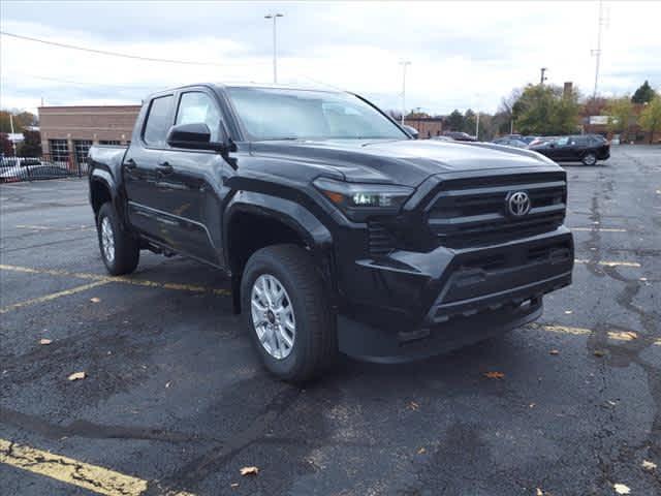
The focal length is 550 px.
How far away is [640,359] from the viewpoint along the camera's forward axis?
397 centimetres

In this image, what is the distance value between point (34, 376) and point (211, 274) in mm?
2863

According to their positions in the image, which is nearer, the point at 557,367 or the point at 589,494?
the point at 589,494

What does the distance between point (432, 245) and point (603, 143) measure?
2813 centimetres

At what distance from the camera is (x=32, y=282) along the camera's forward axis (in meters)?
6.48

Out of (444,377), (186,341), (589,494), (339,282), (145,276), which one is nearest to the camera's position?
(589,494)

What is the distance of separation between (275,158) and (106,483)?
2.10 meters

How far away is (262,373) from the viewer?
12.8ft

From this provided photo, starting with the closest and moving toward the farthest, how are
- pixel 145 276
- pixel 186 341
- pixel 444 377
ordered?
1. pixel 444 377
2. pixel 186 341
3. pixel 145 276

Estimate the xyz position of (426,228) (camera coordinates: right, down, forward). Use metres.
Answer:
(0.51, -0.10, 2.97)

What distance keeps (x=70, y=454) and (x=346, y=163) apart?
220cm

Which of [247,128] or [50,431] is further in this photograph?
[247,128]

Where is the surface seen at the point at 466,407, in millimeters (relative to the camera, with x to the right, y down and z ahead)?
(825, 969, 3354)

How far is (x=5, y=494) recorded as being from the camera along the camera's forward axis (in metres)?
2.64

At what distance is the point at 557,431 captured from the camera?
3064 millimetres

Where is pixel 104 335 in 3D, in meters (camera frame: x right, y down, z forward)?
(-1.94, 0.75, 4.74)

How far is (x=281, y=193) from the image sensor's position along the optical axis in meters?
3.42

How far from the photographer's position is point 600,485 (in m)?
2.60

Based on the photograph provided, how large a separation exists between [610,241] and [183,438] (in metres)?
7.29

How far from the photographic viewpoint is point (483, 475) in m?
2.69

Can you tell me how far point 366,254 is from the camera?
3.00 metres

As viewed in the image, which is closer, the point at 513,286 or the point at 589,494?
the point at 589,494

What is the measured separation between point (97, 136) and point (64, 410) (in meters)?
62.2
